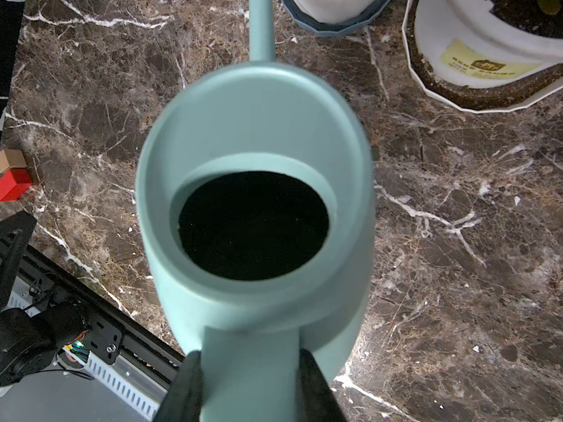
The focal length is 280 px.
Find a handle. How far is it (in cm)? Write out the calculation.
Location: (250, 364)
Edge pixels: (203, 385), (296, 385)
Apparent span = 296 - 203 = 93 px
Real span ≈ 2.4 cm
Distance = focal length * real span / apparent span = 280 * 2.4 / 93 = 7.2 cm
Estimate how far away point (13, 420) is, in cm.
58.2
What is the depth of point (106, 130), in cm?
43.8
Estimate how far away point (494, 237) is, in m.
0.296
